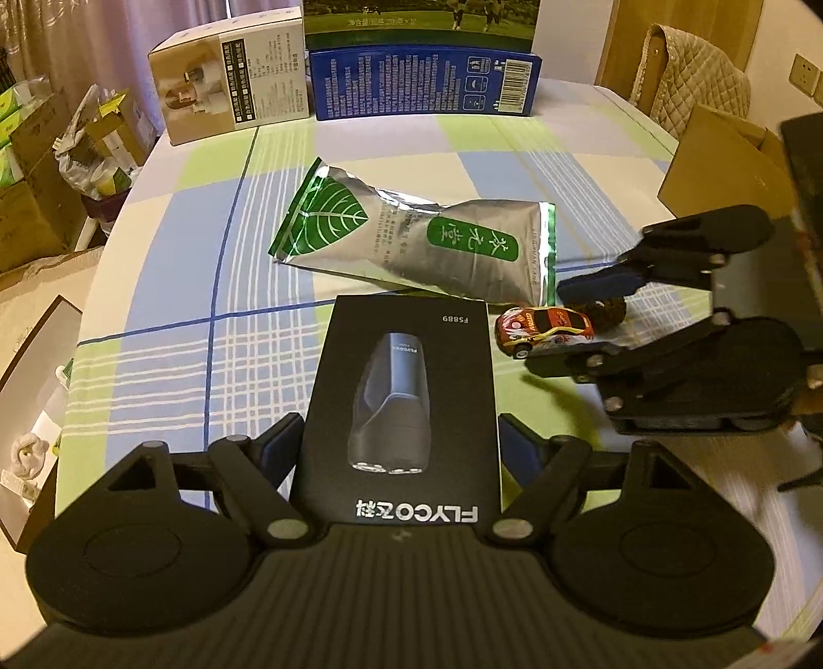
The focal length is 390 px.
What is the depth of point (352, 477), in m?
0.127
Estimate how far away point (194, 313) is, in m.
0.236
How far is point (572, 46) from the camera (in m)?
0.609
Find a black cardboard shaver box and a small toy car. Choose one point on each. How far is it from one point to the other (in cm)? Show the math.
Black cardboard shaver box: at (401, 421), depth ≈ 13.7 cm
Small toy car: at (521, 328), depth ≈ 22.2 cm
Gap across the image ≈ 7.9 cm
Depth gap = 22.2 − 13.7 = 8.5 cm
Straight-line distance = √(gap across the image² + depth gap²) = √(7.9² + 8.5²) = 11.6 cm
